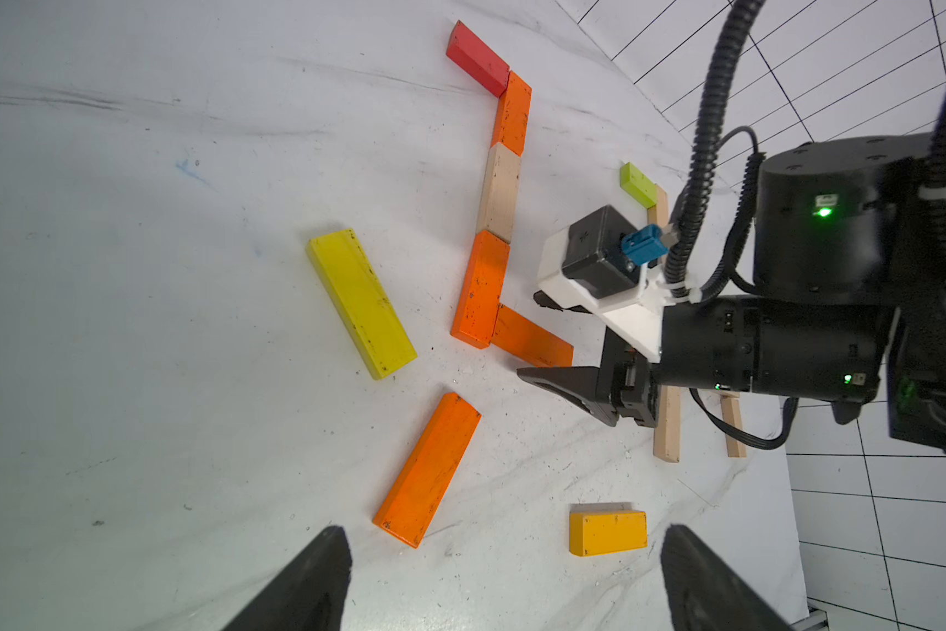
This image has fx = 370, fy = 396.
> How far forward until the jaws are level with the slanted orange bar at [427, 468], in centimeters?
11.0cm
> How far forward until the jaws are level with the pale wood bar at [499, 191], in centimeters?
27.8cm
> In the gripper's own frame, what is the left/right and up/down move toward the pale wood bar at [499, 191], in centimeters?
0.3cm to the right and 4.3cm up
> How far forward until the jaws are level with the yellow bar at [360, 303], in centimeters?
14.8cm
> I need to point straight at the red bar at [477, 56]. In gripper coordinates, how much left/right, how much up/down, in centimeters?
1.7cm to the left and 14.4cm up
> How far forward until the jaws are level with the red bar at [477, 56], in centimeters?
34.5cm
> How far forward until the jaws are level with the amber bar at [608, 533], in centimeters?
15.2cm
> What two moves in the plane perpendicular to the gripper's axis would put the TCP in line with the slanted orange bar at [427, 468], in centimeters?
4.3cm to the left and 9.0cm down
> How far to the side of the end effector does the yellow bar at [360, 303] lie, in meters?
0.083m to the left
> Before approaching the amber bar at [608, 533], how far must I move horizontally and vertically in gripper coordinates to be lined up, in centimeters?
9.7cm to the right and 20.4cm down
